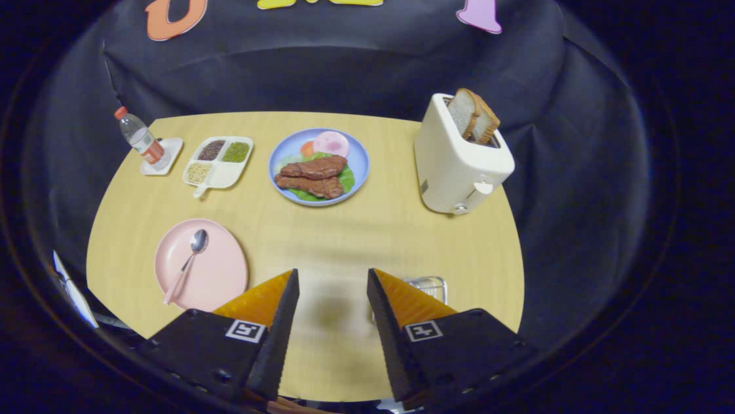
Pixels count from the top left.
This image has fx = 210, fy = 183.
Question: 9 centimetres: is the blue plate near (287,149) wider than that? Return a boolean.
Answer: true

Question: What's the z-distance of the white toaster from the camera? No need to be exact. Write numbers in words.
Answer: twenty-seven centimetres

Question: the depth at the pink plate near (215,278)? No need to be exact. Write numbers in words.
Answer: twenty-nine centimetres

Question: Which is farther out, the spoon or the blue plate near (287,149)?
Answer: the blue plate

